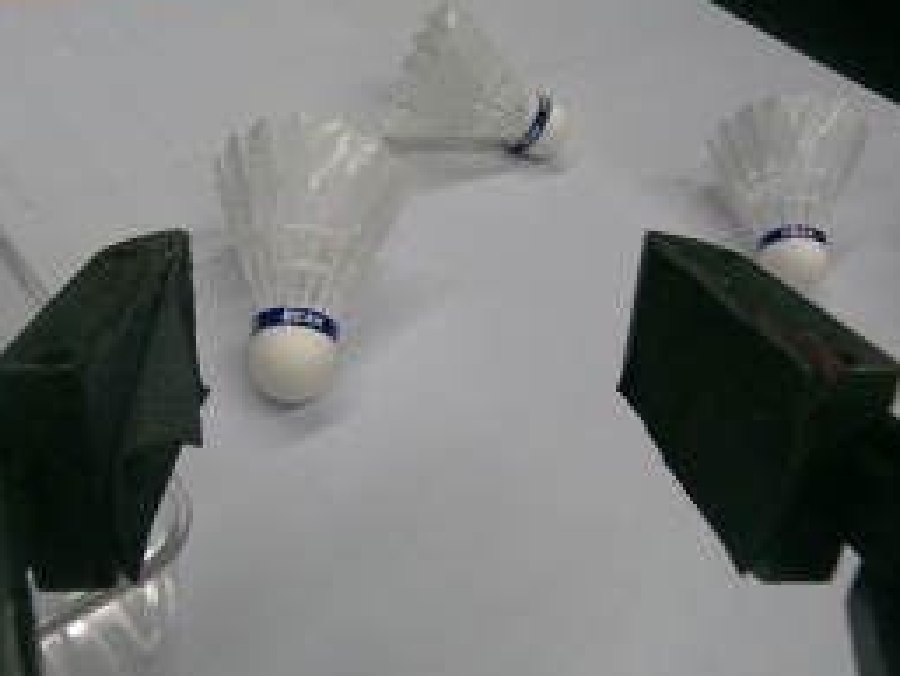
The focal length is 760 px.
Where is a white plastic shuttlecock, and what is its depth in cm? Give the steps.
Location: (786, 148)
Opposite edges: (756, 246), (802, 95)
Apparent size = √((802 − 756)² + (246 − 95)²) = 158 px
True size ≈ 6.5 cm
Distance from the camera = focal length × true size ÷ apparent size = 760 × 6.5 ÷ 158 = 31.3 cm
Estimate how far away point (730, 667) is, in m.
0.195
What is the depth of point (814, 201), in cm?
30.5
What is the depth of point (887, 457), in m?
0.076
